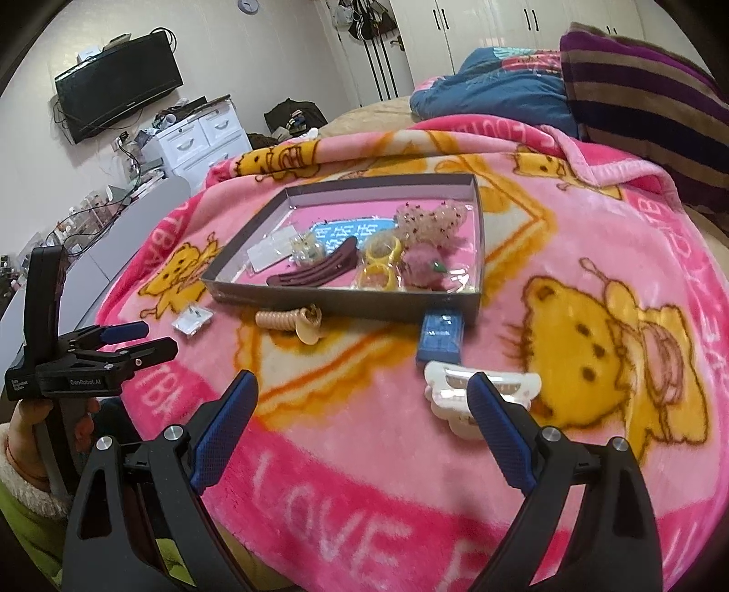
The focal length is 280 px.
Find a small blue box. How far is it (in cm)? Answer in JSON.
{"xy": [441, 334], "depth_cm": 19.0}
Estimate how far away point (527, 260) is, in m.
0.25
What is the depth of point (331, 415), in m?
0.19
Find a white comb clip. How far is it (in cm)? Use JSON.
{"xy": [446, 381], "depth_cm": 16.3}
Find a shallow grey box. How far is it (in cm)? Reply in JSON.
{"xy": [406, 307], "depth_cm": 21.6}
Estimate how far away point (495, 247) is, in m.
0.28
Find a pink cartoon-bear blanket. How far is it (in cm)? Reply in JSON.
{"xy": [345, 484], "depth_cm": 15.0}
